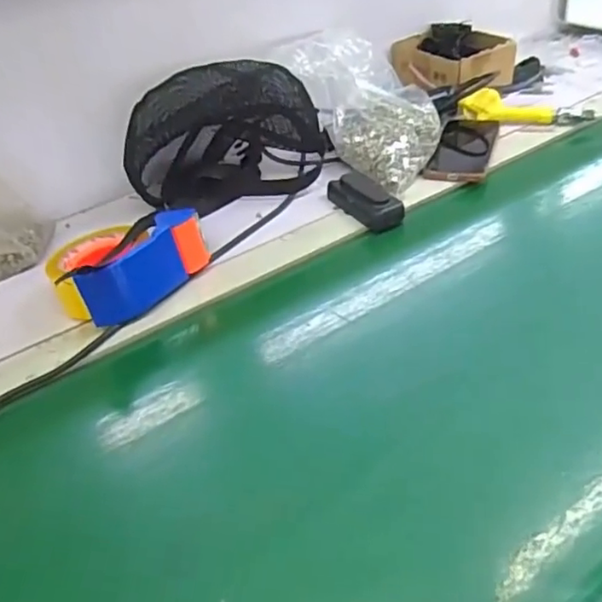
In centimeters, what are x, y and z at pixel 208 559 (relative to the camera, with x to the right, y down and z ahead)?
(-10.3, 28.9, 66.1)

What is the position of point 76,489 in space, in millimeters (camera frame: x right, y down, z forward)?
(-210, 177, 553)

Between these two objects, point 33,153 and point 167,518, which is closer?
point 167,518

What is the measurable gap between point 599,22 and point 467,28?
38.1cm

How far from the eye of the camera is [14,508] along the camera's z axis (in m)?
0.514

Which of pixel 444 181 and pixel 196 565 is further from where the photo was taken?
pixel 444 181

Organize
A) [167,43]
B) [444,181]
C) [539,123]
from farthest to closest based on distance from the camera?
1. [167,43]
2. [539,123]
3. [444,181]

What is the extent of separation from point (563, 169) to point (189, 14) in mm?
635

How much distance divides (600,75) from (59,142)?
2.853ft

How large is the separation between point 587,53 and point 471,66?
346 millimetres

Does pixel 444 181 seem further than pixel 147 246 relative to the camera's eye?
Yes

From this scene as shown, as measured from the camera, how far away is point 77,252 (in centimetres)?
62.3

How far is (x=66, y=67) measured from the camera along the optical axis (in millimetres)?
790

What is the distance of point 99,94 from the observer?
85.2 centimetres

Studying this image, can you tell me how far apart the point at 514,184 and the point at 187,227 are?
47.6 centimetres

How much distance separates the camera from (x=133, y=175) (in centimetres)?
73.1

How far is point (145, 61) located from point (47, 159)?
244 mm

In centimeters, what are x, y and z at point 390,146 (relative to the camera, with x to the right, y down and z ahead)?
(11.2, -19.3, 73.6)

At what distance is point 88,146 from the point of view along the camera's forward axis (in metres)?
0.849

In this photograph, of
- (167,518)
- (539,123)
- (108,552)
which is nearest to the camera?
(108,552)

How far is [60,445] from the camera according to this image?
54.4 centimetres

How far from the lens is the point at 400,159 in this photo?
0.734 metres

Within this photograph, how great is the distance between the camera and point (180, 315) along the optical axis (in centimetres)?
62.2
